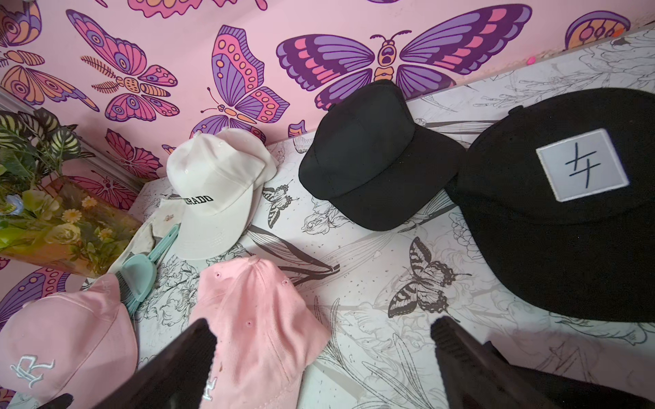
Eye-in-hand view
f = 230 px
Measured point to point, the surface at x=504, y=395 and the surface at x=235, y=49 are 49.9 centimetres apart.
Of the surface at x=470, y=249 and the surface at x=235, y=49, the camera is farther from the surface at x=235, y=49.
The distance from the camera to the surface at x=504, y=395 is 6.0 centimetres.
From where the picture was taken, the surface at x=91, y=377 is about 34.1 centimetres away.
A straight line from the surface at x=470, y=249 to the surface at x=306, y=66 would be 37.3 centimetres long.
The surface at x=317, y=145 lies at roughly 33.4 centimetres from the camera.
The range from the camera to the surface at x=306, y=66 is 41.5 centimetres.
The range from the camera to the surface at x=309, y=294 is 29.9 centimetres.
